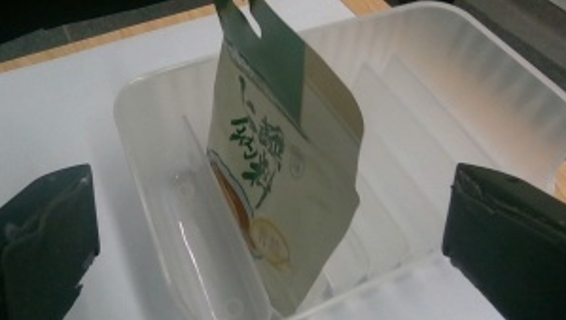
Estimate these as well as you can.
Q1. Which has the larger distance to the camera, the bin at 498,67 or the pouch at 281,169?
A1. bin

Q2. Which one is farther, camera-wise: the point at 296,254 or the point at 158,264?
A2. point at 158,264

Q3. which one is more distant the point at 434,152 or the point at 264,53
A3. point at 434,152

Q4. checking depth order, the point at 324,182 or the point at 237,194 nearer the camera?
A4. point at 324,182

